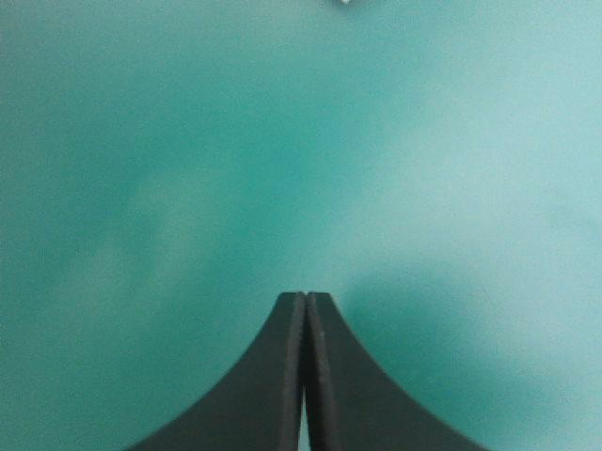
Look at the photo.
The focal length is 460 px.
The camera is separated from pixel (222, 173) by 180 millimetres.
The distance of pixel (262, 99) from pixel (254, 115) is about 7 millimetres.
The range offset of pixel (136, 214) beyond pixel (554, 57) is 35 millimetres.
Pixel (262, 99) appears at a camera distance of 179 millimetres.
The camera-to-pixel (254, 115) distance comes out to 179 millimetres.
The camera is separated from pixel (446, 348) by 154 millimetres.
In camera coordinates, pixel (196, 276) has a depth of 178 millimetres.
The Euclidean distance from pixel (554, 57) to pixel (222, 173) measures 122 millimetres.
